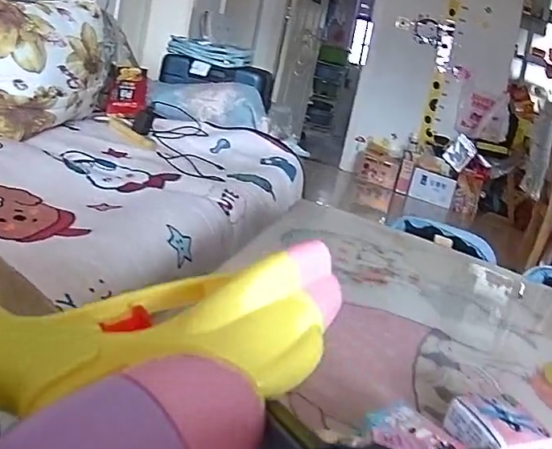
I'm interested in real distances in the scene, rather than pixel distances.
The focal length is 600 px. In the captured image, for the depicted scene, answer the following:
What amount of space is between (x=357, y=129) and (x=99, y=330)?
13.710ft

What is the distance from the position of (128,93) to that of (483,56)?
2940mm

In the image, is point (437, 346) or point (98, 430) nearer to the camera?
point (98, 430)

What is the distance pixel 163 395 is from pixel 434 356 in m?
0.528

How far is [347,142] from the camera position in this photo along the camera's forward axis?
428.0 centimetres

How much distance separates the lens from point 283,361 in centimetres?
13.9

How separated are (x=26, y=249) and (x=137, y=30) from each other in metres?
2.297

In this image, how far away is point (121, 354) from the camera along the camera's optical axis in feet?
0.403

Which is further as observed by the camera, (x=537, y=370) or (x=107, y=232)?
(x=107, y=232)

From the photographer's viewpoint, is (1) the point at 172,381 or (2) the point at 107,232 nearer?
(1) the point at 172,381

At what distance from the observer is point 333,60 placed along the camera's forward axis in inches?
202.87

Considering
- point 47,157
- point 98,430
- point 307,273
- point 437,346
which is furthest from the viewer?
point 47,157

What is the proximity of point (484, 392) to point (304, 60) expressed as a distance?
444.7 centimetres

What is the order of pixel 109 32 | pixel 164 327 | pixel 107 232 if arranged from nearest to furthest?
pixel 164 327
pixel 107 232
pixel 109 32

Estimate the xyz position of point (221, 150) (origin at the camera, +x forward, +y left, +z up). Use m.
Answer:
(1.745, 0.155, 0.217)

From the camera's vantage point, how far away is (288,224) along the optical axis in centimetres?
90.7

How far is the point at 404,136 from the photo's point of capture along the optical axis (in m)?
4.127

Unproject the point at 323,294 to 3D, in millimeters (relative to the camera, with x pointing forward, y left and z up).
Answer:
(155, -13, -18)

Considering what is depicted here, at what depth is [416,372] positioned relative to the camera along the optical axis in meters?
0.545

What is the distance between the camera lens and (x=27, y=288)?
0.366 metres

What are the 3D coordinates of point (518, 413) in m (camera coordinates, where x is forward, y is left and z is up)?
(0.418, -0.193, -0.136)

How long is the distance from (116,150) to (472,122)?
3.156 meters

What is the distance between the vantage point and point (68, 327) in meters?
0.132
